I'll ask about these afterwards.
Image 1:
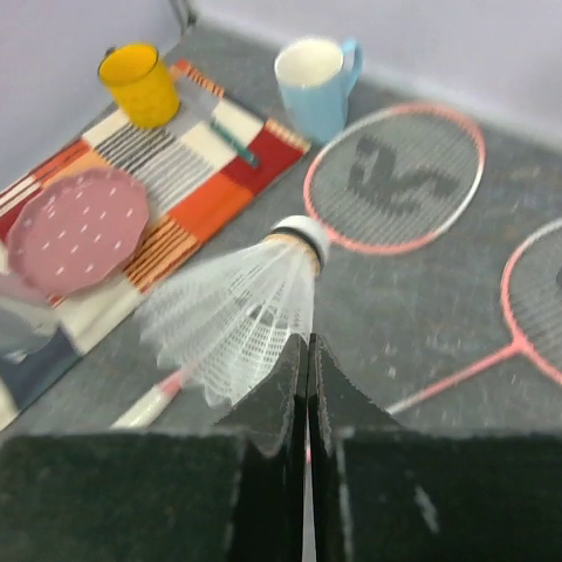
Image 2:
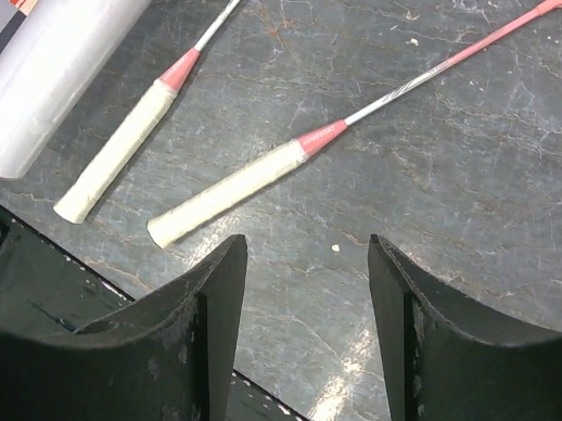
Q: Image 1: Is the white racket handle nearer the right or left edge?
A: left
